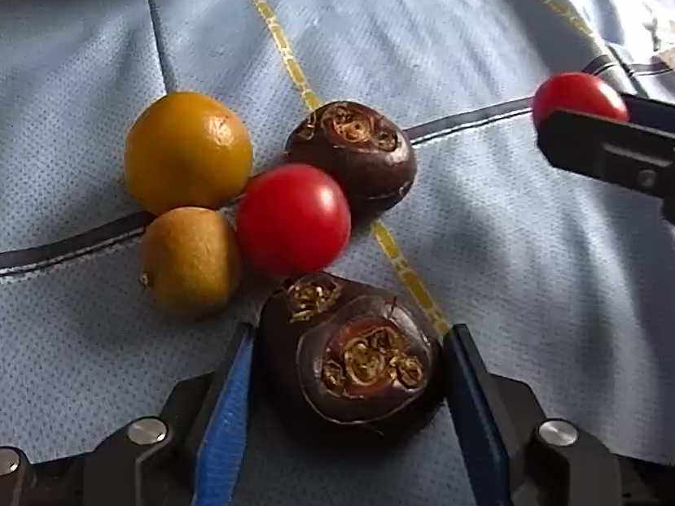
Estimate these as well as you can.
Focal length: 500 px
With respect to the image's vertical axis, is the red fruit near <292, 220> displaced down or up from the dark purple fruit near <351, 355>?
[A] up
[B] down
[A] up
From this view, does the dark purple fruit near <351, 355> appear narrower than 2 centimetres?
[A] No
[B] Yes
[A] No
